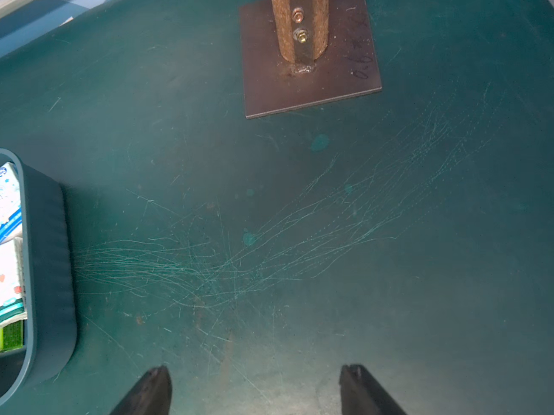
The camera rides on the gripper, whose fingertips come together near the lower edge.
Operator: Estimate how far from the lens the pocket tissues is. Give it in inches. A rough figure will do.
Robot: 11
Operator: What's the range from the camera to the storage box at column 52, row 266? Give it in inches. A rough figure will do.
Robot: 12
Operator: Should the hand be moved left or right to match up with the pocket tissues?
Robot: left
Operator: Check whether the storage box lies right of the TCP. Answer yes or no.
Robot: no
